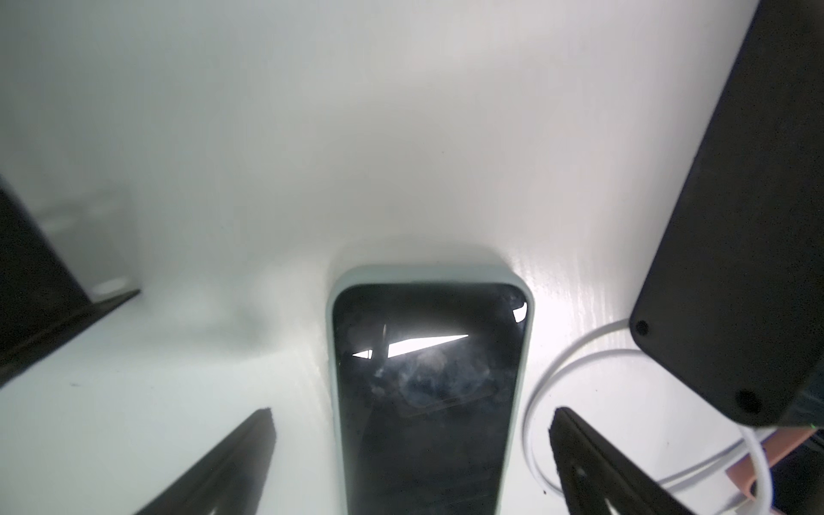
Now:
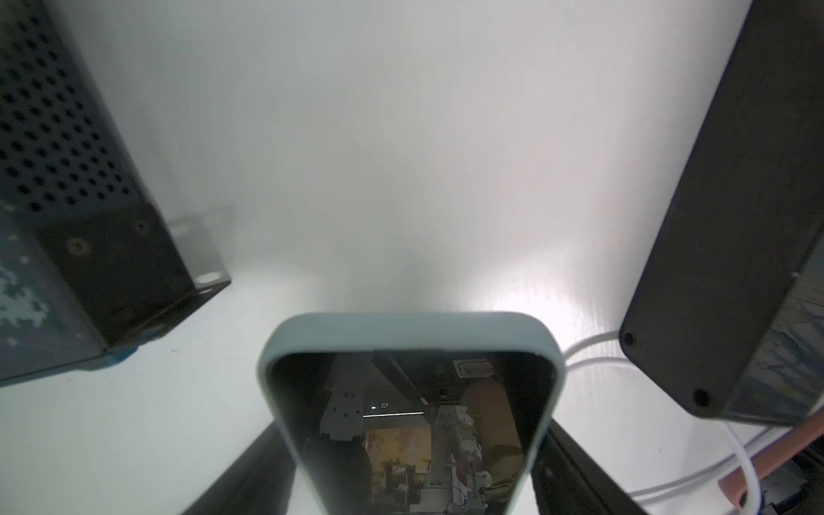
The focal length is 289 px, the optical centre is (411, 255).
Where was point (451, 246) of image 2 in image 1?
[430, 229]
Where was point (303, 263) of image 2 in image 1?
[238, 261]
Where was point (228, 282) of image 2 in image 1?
[137, 291]
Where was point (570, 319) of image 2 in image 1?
[573, 307]
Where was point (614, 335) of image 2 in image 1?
[624, 324]
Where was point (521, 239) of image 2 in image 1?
[516, 216]
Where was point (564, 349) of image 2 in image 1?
[567, 344]
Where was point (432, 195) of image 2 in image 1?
[402, 163]
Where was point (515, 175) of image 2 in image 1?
[508, 133]
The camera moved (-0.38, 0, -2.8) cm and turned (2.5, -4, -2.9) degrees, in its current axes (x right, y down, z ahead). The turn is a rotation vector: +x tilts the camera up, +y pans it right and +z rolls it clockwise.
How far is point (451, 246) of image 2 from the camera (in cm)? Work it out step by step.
Same point in image 1: (430, 229)
Lens distortion: small
Without the rotation = (430, 229) rotated by (-2.5, 4, 2.9) degrees = (451, 243)
Parallax in y = 243 − 246 = -3 px, too small to triangulate
Depth by eye ≈ 12.8 cm
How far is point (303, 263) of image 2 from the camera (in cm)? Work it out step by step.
Same point in image 1: (238, 261)
Lens distortion: small
Without the rotation = (238, 261) rotated by (-2.5, 4, 2.9) degrees = (264, 265)
Parallax in x = 264 − 303 = -39 px
Pixels from centre = 264 − 411 = -147 px
Depth = (focal length × move right − pixels from centre × move ahead) ÷ parallax = (289 × (-0.38) − (-147) × (-2.8)) ÷ (-39) = (-109.82 − 411.6) ÷ (-39) = -521.42 ÷ (-39) = 13.4 cm
